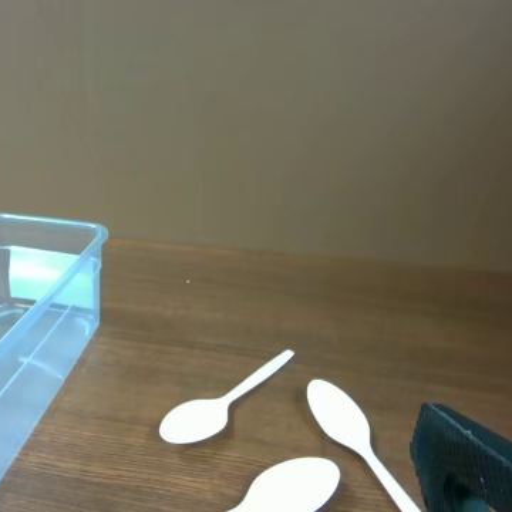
Could you work out how far sideways the hand must move to line up with the white spoon near (195, 420) (m)? Use a full sentence. Seen from the wrist camera, the white spoon near (195, 420) is offset from the fingertips by 0.003 m to the right.
Checking: how far is the white spoon near (195, 420) from my camera right now (m)? Use a full sentence. The white spoon near (195, 420) sits 0.338 m from the camera.
